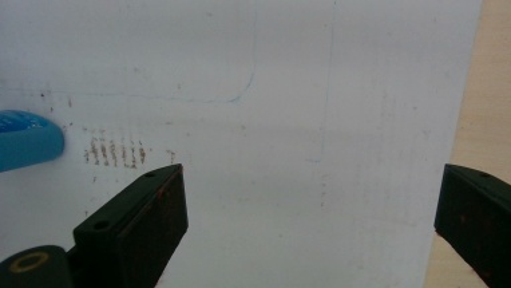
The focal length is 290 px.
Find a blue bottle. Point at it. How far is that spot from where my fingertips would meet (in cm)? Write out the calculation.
Where the fingertips would meet: pixel (306, 177), depth ≈ 11.2 cm
Blue bottle: pixel (30, 135), depth ≈ 28.5 cm
Forward = object depth − fingertip depth = 28.5 − 11.2 = 17.3 cm
Right of the fingertips ≈ -25.8 cm
Down from the fingertips ≈ -3.1 cm
Straight-line distance = √(forward² + right² + down²) = √(17.3² + (-25.8)² + (-3.1)²) = 31.2 cm
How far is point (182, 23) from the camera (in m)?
0.268
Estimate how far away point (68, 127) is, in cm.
30.7
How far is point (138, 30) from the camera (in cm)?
27.5
